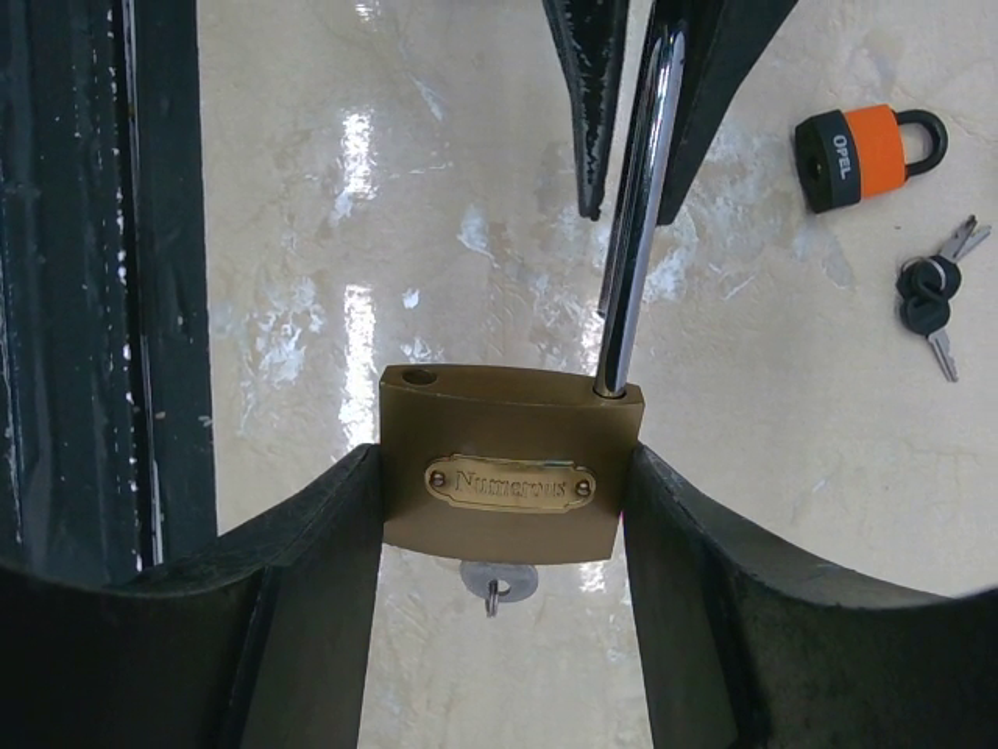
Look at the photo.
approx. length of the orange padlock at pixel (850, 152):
7 cm
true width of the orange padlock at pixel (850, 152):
4 cm
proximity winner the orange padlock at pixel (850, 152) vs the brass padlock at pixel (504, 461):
the brass padlock
